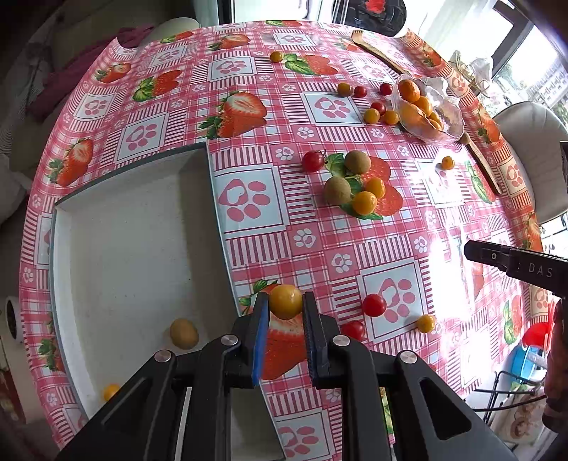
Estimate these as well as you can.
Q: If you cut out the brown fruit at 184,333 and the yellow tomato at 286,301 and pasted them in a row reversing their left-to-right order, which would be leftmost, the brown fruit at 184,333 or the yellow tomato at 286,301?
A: the yellow tomato
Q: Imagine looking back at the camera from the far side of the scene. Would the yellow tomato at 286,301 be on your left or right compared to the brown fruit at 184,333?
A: left
